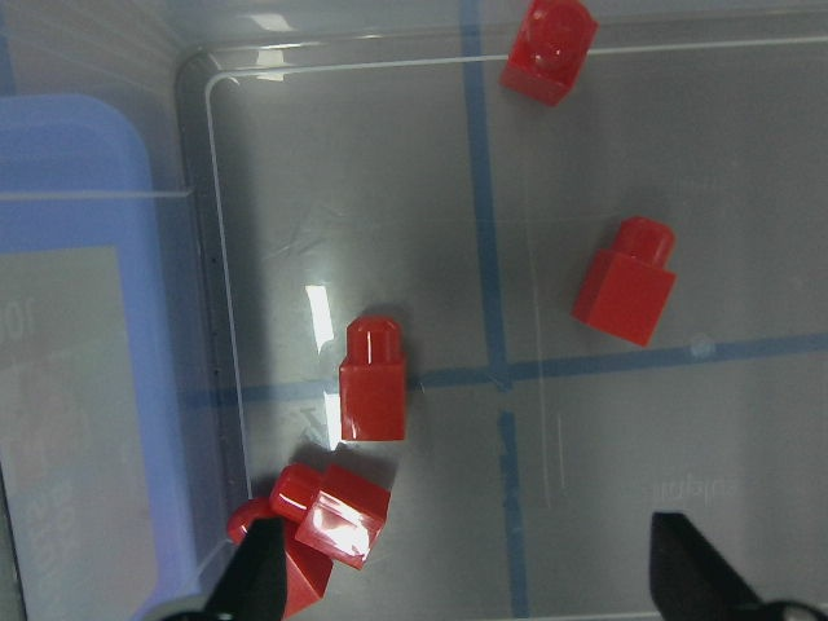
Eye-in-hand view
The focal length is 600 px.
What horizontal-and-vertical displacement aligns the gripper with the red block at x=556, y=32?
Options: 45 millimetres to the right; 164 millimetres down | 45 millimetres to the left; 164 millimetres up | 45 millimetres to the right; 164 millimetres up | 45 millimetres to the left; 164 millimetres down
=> 45 millimetres to the right; 164 millimetres up
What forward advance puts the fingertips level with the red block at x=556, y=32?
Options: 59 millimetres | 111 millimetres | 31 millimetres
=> 111 millimetres
